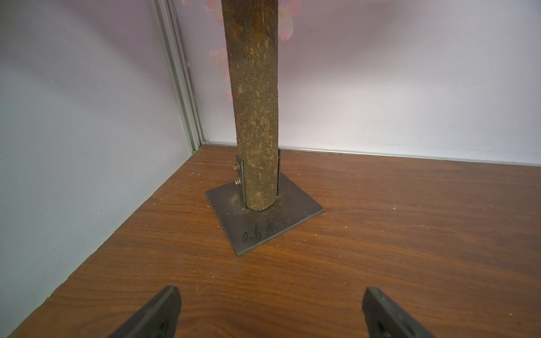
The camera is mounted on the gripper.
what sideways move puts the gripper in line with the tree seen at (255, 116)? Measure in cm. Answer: 1.7 to the left
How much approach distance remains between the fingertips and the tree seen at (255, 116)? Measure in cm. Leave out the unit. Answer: 14.6
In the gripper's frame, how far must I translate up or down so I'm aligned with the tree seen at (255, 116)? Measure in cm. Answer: 5.1 up
